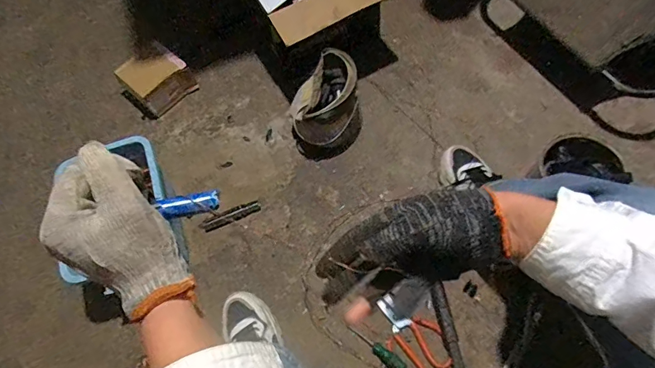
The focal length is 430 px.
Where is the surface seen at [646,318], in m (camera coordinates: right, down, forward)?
(0.231, 0.097, 0.310)

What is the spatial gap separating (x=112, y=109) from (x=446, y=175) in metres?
0.824

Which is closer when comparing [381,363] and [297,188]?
[381,363]

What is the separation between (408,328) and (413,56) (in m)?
0.625

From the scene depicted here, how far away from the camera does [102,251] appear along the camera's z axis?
28.0 centimetres

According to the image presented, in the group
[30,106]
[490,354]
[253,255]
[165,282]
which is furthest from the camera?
[30,106]

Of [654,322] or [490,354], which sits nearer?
[654,322]

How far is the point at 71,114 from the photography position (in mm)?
1089

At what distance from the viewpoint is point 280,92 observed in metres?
1.029

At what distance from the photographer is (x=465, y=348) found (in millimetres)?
757

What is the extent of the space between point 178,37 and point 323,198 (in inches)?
21.43

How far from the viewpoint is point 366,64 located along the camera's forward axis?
1002mm

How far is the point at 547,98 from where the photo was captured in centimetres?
94.6

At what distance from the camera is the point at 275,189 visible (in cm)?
92.9

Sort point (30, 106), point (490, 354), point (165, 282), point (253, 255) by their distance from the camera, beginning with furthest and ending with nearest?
point (30, 106) → point (253, 255) → point (490, 354) → point (165, 282)

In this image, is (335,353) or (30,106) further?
(30,106)

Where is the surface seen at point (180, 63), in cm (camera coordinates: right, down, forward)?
(-34.2, -28.1, 99.7)

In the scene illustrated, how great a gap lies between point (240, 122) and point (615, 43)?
2.672 feet

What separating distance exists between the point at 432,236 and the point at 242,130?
0.742 meters

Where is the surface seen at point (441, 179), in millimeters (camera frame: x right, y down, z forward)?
(234, -9, 877)

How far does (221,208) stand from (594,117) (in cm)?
83.6

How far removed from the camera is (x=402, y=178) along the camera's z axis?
896 mm

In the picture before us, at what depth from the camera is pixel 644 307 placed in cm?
30.8
